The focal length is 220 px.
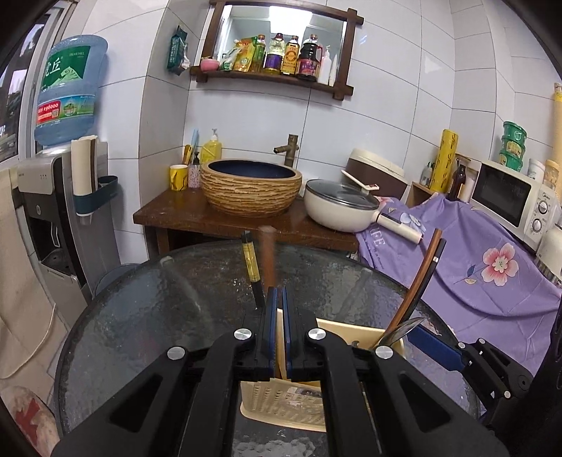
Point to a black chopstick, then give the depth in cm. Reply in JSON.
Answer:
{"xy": [251, 266], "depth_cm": 17.0}

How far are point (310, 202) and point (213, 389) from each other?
0.702m

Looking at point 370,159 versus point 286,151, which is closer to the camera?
point 370,159

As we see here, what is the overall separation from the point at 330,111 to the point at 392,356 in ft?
3.531

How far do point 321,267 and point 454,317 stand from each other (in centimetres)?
50.3

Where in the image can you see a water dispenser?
(52, 196)

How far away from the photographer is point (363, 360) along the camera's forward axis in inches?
2.64

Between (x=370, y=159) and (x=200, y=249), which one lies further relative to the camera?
(x=370, y=159)

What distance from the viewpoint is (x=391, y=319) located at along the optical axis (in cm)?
39.4

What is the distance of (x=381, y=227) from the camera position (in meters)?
0.706

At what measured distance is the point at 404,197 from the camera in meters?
1.109

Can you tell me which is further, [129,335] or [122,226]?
[122,226]

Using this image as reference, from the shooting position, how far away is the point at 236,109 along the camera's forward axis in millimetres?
882

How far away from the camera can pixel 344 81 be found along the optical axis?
0.792 meters

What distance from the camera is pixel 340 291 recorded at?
18.11 inches

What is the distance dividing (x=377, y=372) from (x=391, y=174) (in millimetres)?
930

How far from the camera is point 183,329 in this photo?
307mm

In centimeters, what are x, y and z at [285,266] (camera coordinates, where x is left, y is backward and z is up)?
(-1.1, -51.8, -7.1)

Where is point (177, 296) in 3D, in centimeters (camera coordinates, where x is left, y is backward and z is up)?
(19.6, -36.6, -11.4)

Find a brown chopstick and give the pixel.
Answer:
(267, 256)
